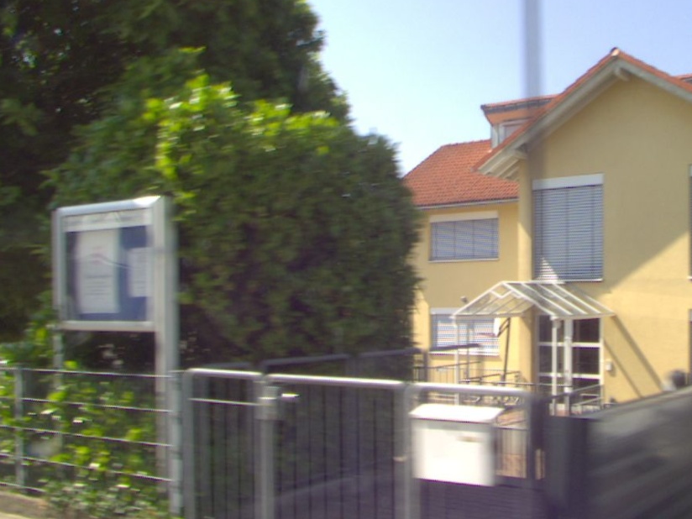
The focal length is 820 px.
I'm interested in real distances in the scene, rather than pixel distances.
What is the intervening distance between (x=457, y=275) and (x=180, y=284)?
79.1 ft

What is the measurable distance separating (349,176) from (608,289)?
47.2 feet

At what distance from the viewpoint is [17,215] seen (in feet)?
23.0

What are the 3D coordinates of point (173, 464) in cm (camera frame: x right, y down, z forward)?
(-102, 119, 506)

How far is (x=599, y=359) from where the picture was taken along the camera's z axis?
23756mm

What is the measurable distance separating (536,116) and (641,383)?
16.8 metres

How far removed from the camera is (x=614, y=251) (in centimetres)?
1921

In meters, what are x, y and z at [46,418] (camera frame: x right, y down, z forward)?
(-2.07, 1.08, 6.05)

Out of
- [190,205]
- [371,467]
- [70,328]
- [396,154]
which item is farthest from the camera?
[396,154]

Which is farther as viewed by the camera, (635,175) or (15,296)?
(635,175)

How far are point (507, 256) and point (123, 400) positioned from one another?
23566mm

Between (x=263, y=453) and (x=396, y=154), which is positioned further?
(x=396, y=154)

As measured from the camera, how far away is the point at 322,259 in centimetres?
624

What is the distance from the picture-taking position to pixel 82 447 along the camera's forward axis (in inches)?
225

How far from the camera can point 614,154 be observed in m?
19.3

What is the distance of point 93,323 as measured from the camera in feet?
18.4

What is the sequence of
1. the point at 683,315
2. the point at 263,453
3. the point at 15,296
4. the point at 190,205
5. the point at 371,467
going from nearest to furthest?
1. the point at 263,453
2. the point at 190,205
3. the point at 371,467
4. the point at 15,296
5. the point at 683,315

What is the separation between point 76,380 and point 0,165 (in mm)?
2515

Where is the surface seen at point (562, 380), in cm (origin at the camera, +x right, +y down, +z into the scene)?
(540, 288, 1992)

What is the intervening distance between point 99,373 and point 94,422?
13.1 inches

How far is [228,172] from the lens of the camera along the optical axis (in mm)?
5439

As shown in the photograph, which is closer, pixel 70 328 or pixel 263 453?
pixel 263 453

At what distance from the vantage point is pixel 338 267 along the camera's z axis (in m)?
6.34
